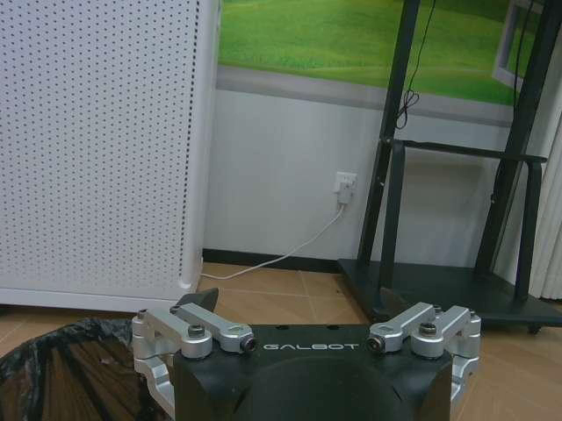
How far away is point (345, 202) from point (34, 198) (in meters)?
1.017

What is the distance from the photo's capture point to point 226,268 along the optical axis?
1.397 m

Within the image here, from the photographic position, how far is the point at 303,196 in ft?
4.607

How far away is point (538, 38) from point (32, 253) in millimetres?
1737

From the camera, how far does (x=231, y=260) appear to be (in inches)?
56.61

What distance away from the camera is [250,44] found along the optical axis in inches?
49.11

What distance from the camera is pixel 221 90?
1.274 metres

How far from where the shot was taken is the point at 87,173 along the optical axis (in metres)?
0.807

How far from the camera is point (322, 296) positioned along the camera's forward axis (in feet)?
4.135

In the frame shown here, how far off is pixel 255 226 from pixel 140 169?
0.660 metres

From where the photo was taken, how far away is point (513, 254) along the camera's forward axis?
138.8 centimetres

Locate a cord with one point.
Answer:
(284, 257)

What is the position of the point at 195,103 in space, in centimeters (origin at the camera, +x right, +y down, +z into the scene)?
(-20.2, -26.0, 79.7)

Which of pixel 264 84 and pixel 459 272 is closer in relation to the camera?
pixel 264 84

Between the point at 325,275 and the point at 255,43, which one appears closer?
the point at 255,43

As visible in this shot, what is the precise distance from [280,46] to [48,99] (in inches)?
31.49

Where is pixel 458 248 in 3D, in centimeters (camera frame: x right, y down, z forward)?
(77.4, 14.3, 151.6)

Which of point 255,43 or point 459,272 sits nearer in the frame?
point 255,43
